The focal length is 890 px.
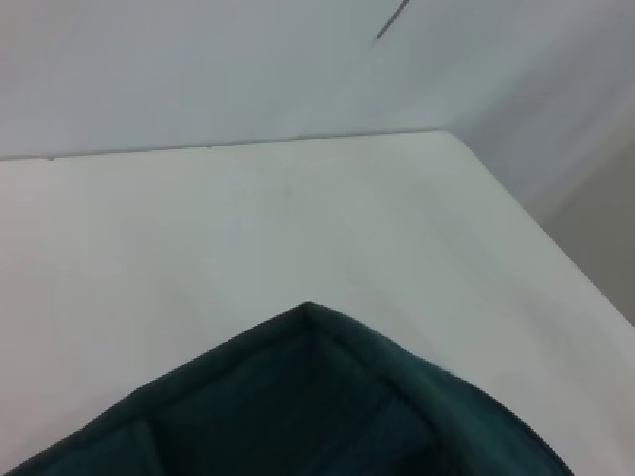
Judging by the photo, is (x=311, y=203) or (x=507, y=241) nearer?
(x=311, y=203)

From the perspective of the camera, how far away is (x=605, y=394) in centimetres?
71.8

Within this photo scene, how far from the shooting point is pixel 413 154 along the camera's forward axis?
0.81 meters

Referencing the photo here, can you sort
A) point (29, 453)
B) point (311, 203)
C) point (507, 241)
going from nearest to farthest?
1. point (29, 453)
2. point (311, 203)
3. point (507, 241)

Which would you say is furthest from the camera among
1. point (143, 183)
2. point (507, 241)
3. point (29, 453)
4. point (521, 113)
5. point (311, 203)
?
point (521, 113)

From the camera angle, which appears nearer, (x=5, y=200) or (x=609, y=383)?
(x=5, y=200)

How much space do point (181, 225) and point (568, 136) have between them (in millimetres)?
786

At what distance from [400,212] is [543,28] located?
0.23 m

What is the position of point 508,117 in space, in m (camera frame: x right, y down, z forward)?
(0.207, -0.131, 0.963)

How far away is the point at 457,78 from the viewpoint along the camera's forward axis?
0.78 metres

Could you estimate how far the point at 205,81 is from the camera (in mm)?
525

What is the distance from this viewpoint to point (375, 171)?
739 millimetres

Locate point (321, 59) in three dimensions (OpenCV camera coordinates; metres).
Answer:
(0.003, -0.119, 0.590)

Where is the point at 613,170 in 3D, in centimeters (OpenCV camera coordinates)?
(48.1, -11.0, 145.2)

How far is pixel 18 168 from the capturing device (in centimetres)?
47.7

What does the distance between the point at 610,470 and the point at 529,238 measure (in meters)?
0.26

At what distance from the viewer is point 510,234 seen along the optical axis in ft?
2.69

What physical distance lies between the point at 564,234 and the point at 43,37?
1.23 m

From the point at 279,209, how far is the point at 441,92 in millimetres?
244

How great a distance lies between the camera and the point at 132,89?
19.23 inches

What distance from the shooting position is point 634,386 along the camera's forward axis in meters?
0.76

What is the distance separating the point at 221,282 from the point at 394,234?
20.7cm

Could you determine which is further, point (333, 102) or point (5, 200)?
point (333, 102)
